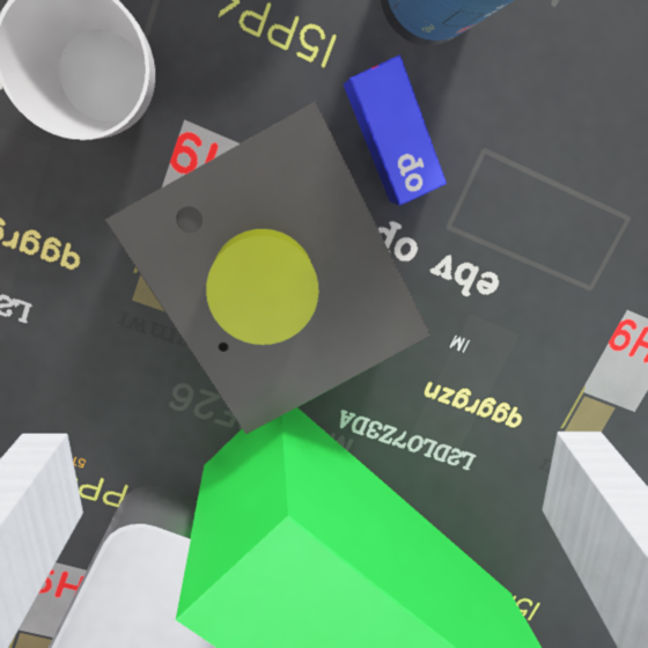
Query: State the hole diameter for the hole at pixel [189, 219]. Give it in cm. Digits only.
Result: 1.1
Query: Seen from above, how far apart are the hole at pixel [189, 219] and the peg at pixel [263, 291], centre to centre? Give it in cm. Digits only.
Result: 4.2
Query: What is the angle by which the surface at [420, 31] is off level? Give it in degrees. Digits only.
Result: 90
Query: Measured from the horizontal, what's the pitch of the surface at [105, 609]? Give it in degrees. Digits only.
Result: 0
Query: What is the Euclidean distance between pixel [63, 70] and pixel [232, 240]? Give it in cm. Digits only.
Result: 12.8
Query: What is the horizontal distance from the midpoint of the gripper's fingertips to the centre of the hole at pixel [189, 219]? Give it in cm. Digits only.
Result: 6.0
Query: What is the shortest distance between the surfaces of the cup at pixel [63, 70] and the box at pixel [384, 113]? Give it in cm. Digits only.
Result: 9.1
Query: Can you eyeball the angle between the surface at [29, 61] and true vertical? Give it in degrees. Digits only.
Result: 11
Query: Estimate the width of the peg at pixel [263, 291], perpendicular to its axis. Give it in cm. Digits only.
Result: 4.7
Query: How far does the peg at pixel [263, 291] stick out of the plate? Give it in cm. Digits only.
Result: 2.2
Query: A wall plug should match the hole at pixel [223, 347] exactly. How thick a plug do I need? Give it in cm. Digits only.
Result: 0.5
